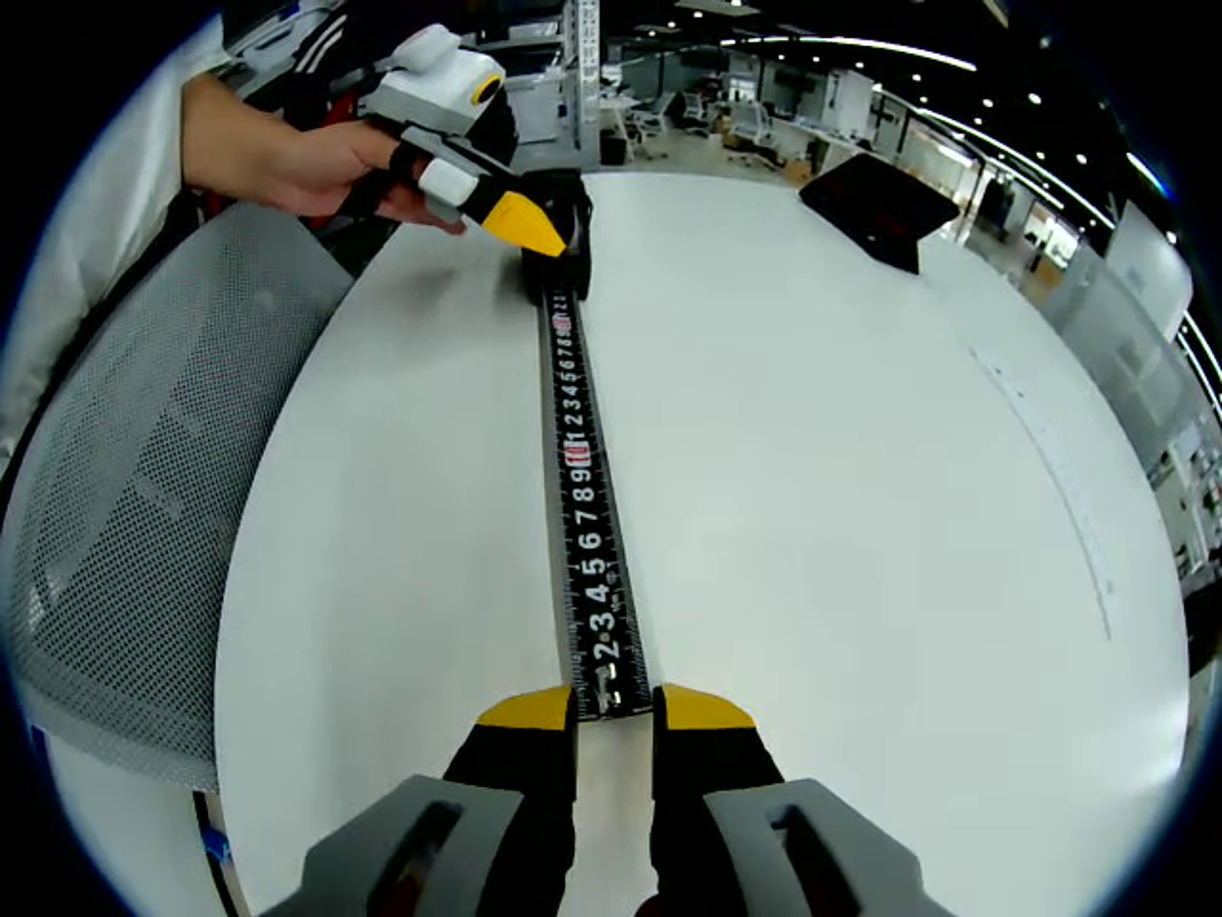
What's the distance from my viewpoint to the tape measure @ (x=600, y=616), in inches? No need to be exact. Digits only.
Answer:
5
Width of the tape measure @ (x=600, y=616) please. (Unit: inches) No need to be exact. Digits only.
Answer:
1
